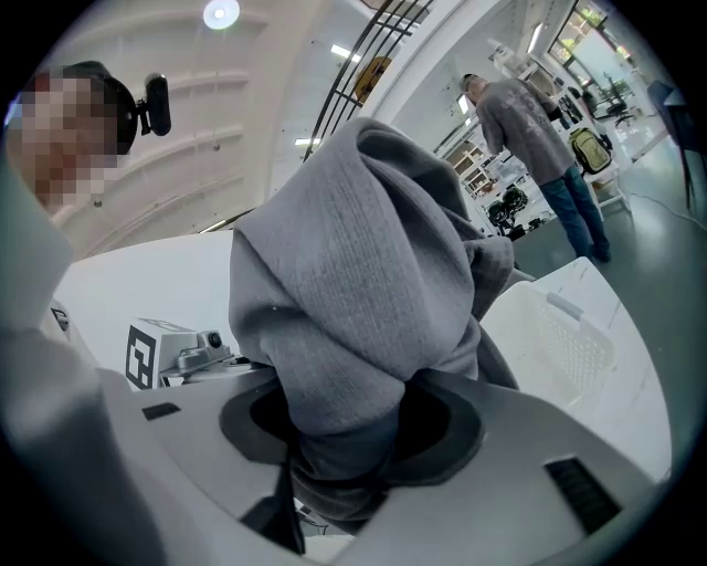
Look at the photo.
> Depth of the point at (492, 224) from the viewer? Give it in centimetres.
190.5 cm
